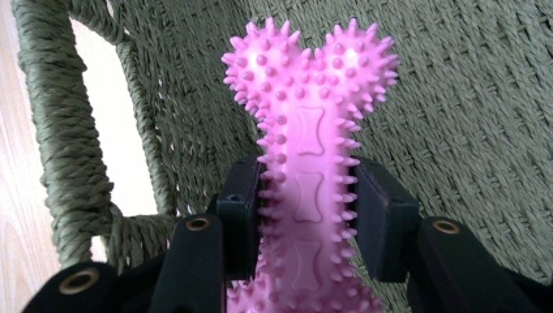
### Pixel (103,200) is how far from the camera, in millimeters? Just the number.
83

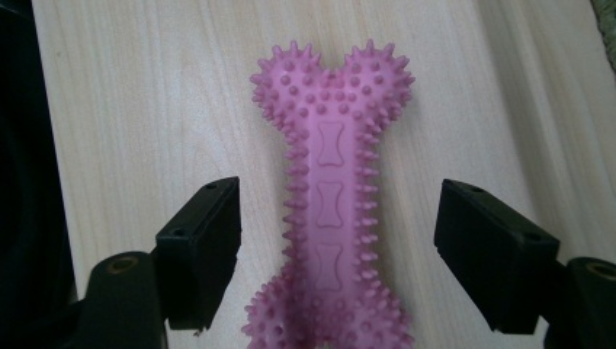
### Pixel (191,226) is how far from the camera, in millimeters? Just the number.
69

